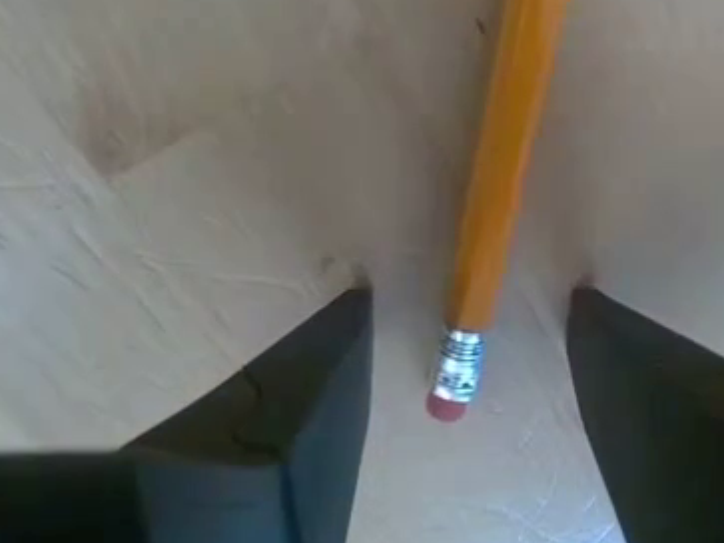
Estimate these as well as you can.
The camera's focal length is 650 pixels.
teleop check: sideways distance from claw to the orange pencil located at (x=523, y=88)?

Right by 3 millimeters.

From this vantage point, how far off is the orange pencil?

85 millimeters.

